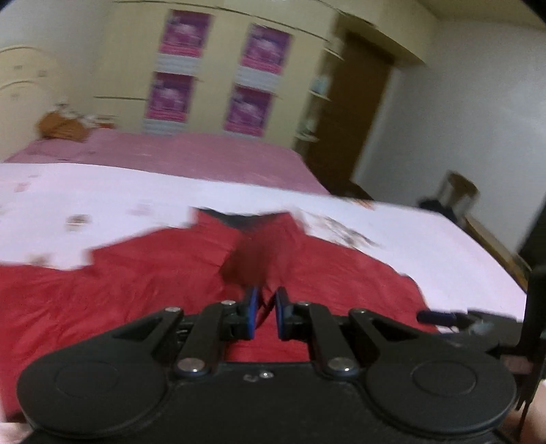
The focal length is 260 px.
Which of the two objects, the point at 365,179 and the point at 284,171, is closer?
the point at 284,171

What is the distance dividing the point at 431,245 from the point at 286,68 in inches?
85.28

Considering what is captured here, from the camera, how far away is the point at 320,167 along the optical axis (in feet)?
10.84

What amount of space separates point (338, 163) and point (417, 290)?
3.15 metres

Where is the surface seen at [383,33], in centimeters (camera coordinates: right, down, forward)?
(125.6, -215.4, 211.1)

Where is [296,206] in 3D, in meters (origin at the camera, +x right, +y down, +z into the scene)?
(0.052, -0.036, 0.578)

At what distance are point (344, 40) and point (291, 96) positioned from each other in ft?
3.88

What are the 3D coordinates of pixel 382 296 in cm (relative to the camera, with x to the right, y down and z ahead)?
(17.4, 11.7, 36.5)

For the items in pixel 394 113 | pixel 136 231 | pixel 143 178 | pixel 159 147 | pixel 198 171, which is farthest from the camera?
pixel 394 113

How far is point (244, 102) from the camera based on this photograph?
2.22m

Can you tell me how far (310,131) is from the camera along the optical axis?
9.830 ft

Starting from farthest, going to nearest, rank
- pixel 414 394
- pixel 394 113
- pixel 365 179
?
pixel 365 179, pixel 394 113, pixel 414 394

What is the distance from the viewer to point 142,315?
0.22 metres

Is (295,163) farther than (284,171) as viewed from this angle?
Yes

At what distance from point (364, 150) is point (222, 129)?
6.747 feet

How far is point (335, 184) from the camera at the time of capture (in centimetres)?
337.7

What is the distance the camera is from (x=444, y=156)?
2.19 metres

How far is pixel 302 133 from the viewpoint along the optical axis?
2823mm

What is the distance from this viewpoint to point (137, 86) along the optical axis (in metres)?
1.85

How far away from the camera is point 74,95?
135.2cm

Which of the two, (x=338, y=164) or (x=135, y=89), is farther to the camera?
(x=338, y=164)

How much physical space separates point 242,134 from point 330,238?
6.984ft

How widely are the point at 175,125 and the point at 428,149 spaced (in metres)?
2.66
